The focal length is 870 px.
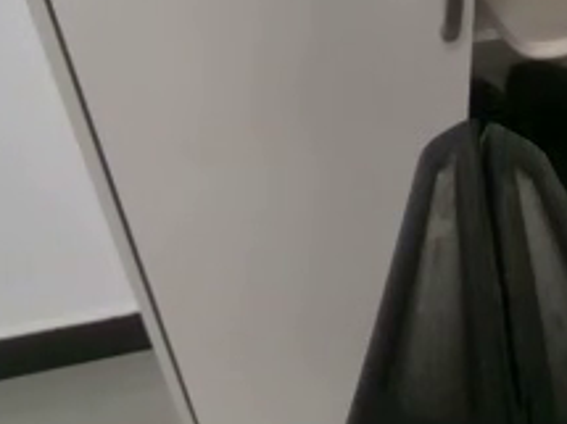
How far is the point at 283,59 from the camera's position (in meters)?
0.483

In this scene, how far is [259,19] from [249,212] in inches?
5.59

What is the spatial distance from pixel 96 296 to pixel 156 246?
0.438 meters

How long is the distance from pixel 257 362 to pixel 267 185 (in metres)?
0.187

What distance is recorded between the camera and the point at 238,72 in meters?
0.484

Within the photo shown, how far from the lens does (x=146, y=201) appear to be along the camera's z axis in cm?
54.0

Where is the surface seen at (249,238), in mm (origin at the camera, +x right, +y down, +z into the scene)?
(-21, 17, 580)

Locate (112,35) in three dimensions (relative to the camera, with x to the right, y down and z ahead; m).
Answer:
(-0.085, -0.090, 0.455)

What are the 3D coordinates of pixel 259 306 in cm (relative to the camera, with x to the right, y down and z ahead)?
(-1.5, 6.8, 63.3)

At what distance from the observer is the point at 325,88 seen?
0.501 metres

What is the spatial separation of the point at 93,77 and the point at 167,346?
24.0 centimetres

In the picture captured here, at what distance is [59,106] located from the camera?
2.612ft

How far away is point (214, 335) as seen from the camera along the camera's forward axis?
648mm

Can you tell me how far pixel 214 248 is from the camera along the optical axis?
1.910 ft

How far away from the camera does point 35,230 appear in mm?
905

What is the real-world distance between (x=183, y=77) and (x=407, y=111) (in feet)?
0.448

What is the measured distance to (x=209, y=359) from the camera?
668mm
